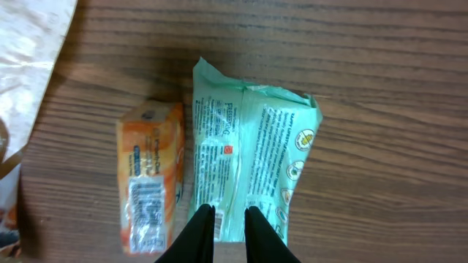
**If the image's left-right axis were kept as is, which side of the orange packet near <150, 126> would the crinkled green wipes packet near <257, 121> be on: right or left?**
right

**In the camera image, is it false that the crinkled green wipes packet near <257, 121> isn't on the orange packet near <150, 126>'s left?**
no

